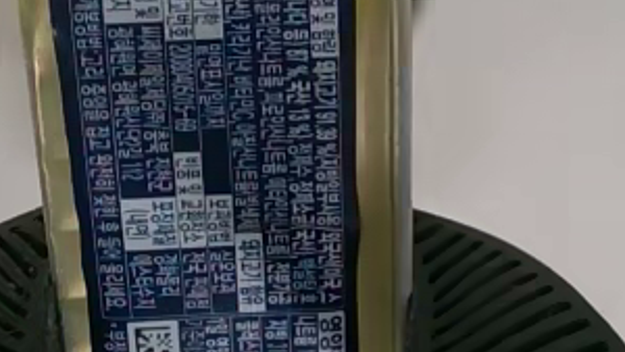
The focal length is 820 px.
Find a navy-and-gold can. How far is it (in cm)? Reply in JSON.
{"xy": [215, 51], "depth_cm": 9.6}
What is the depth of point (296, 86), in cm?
9.8
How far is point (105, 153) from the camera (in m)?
0.099
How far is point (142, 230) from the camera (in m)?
0.101
